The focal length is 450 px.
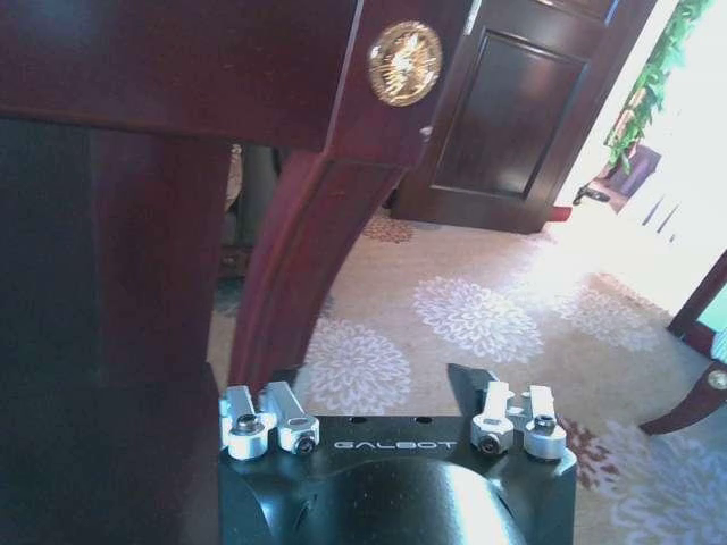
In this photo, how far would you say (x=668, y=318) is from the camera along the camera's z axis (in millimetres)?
1859

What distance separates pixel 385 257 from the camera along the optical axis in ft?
5.39

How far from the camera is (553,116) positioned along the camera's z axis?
1936 millimetres

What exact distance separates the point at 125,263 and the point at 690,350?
6.277 ft

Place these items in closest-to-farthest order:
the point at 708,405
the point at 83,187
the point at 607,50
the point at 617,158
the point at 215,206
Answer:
the point at 83,187
the point at 215,206
the point at 708,405
the point at 607,50
the point at 617,158

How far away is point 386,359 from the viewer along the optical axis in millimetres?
1155

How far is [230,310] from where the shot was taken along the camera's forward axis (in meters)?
1.14

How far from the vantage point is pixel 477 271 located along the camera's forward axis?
5.710 feet

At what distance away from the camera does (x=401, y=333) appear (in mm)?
1270

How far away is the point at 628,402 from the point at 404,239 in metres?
0.96

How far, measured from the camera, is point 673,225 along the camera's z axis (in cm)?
290.2

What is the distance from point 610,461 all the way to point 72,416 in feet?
3.73

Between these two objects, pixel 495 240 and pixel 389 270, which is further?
pixel 495 240

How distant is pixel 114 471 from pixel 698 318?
1.94 metres

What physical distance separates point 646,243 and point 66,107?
10.436ft

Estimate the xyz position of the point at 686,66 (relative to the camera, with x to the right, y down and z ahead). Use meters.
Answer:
(1.903, -1.215, 2.563)

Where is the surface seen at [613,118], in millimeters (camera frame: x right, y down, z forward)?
(1451, -892, 2509)

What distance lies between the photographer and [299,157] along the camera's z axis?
269 mm

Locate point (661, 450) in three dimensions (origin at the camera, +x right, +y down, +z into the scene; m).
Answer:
(0.784, 0.453, 1.141)

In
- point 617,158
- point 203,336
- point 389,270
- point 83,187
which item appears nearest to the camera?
point 83,187

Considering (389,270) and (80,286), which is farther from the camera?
(389,270)

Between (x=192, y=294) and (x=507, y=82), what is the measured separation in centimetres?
157.8

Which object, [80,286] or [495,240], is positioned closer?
[80,286]
